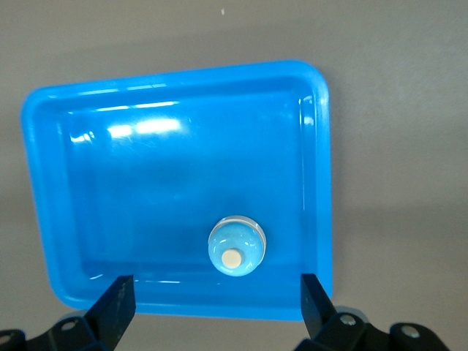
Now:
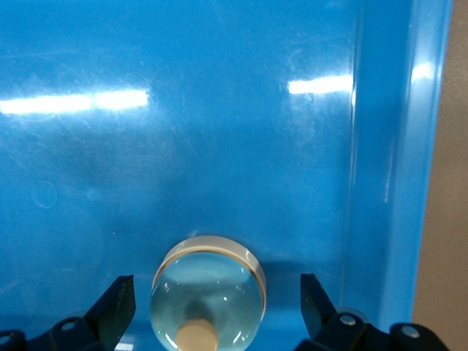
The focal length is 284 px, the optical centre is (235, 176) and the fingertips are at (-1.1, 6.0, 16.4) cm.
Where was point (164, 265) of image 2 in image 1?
[215, 229]
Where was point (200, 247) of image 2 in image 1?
[233, 220]
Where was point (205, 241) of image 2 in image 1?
[235, 217]
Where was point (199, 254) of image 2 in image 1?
[232, 222]
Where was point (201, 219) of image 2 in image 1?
[232, 207]
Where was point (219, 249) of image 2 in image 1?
[242, 221]
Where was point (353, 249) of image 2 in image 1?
[305, 220]
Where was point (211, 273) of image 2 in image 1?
[238, 230]
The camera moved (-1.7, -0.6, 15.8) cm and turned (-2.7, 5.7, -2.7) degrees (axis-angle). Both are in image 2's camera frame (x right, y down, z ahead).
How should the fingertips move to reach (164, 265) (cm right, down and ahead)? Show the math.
Same point in image 1: (215, 229)
Lens distortion: small
With the camera's turn undone = (215, 229) rotated by (2.7, -5.7, 2.7) degrees = (184, 214)
Disparity in y = 214 - 265 = -51 px
Pixels from centre = 214 - 176 = 38 px
Depth = (focal length * move down - pixels from centre * move ahead) / disparity = (284 * (-0.6) - 38 * 15.8) / (-51) = (-170.4 - 600.4) / (-51) = -770.8 / (-51) = 15.1 cm
Right of the camera = (x - centre x) * depth / focal length = (164 - 235) * 15.1 / 284 = -3.8 cm
Down from the camera = (y - centre y) * depth / focal length = (265 - 176) * 15.1 / 284 = 4.7 cm
From the fingertips = (right, down, depth) - fingertips = (-3.8, 4.7, 15.1) - (-1.1, 6.0, 16.4) = (-2.7, -1.3, -1.3) cm
Would the fingertips close on that exact spot? maybe
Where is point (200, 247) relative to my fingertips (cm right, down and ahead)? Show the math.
Same point in image 1: (233, 220)
Lens distortion: small
With the camera's turn undone = (233, 220) rotated by (2.7, -5.7, 2.7) degrees = (203, 206)
Disparity in y = 206 - 247 = -41 px
Pixels from centre = 206 - 176 = 30 px
Depth = (focal length * move down - pixels from centre * move ahead) / disparity = (284 * (-0.6) - 30 * 15.8) / (-41) = (-170.4 - 474) / (-41) = -644.4 / (-41) = 15.7 cm
Right of the camera = (x - centre x) * depth / focal length = (200 - 235) * 15.7 / 284 = -1.9 cm
Down from the camera = (y - centre y) * depth / focal length = (247 - 176) * 15.7 / 284 = 3.9 cm
From the fingertips = (right, down, depth) - fingertips = (-1.9, 3.9, 15.7) - (-1.1, 6.0, 16.4) = (-0.8, -2.1, -0.7) cm
Would the fingertips close on that exact spot? no
